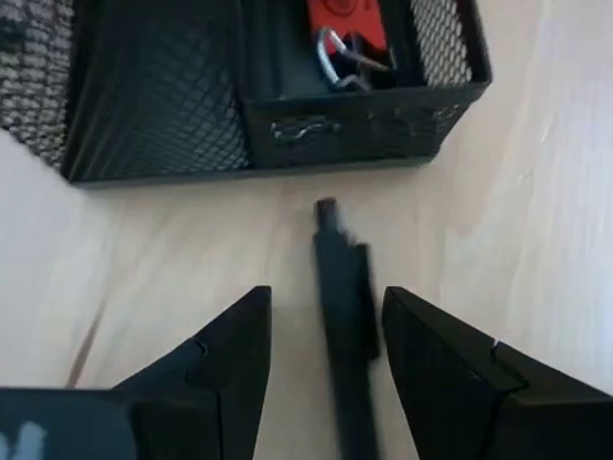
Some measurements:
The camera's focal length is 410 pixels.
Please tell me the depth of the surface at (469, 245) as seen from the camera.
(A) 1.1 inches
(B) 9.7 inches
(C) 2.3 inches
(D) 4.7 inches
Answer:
D
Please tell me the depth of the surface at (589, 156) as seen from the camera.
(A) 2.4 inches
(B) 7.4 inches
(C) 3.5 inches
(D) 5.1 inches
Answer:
D
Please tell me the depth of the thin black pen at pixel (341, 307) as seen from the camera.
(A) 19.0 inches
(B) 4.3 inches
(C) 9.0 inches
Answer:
B
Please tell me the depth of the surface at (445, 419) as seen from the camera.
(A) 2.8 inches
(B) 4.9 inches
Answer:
A
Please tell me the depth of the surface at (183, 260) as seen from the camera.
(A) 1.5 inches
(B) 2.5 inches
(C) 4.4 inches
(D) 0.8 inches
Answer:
C
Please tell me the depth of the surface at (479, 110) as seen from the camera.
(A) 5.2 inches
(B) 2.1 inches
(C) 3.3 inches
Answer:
A
